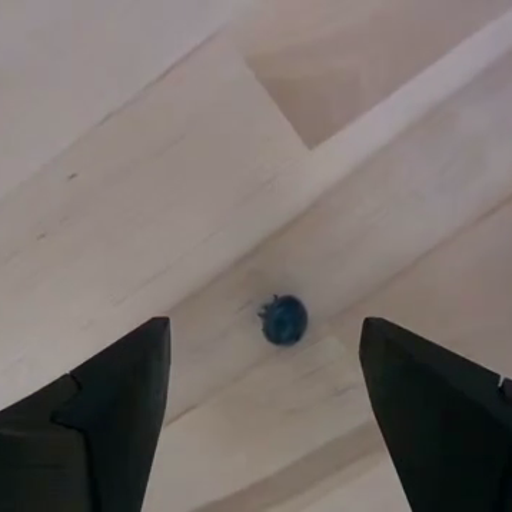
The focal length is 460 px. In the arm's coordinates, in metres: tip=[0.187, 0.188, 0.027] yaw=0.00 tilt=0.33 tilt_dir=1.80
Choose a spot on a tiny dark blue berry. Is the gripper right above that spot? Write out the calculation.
Tiny dark blue berry: pixel (283, 312)
Where the gripper would land: (254, 315)
Gap right in the picture ≈ 0.009 m
Gap up in the picture ≈ 0.002 m
Picture right, in the arm's axes = (cos(yaw), sin(yaw)) = (cos(0.00), sin(0.00)) = (1.000, 0.000)
Picture up, in the arm's axes = (-sin(yaw), cos(yaw)) = (0.000, 1.000)
Move = gap right × picture right + gap up × picture up = 0.009 × (1.000, 0.000) + 0.002 × (0.000, 1.000) = (0.009, 0.002) m
New position = tip + move = (0.187, 0.188) + (0.009, 0.002) = (0.196, 0.190) m
Distance to move = √(0.009² + 0.002²) = 0.009 m
Lined up (within 0.02 m)? 0.009 < 0.02, so yes
